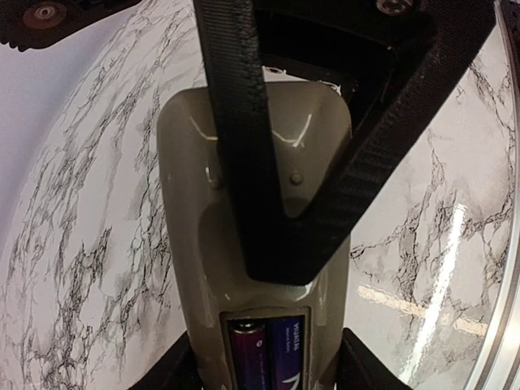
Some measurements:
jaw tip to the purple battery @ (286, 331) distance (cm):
3
